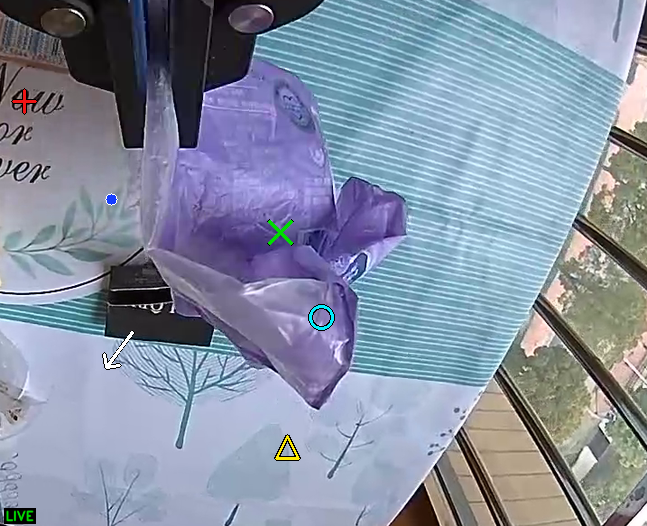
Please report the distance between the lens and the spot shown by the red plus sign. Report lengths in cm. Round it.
23 centimeters
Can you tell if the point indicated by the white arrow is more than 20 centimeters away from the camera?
yes
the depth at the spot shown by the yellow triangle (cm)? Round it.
38 centimeters
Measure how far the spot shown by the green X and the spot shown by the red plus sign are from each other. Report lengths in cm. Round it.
17 centimeters
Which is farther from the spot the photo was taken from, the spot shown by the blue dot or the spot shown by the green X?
the spot shown by the blue dot
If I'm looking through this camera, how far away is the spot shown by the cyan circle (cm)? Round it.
14 centimeters
